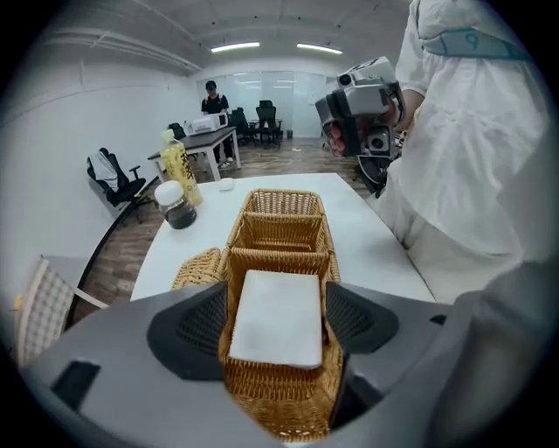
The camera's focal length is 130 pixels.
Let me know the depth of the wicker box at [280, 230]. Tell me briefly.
Depth: 22.5 centimeters.

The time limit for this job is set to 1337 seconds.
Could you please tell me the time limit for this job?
The time limit for this job is 1337 seconds.

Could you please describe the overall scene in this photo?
A gripper is positioned around a woven container with a white item in it, and a white table with a few other things on it lies ahead. A person in white clothing stands close by on the right, holding a device. Farther back in the bright room, another person in dark clothes stands near a second table and some office chairs.

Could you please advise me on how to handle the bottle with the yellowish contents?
Keep it upright and grip gently.

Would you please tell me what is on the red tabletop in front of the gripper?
The tabletop is actually white, and it holds woven containers, a jar and a bottle.

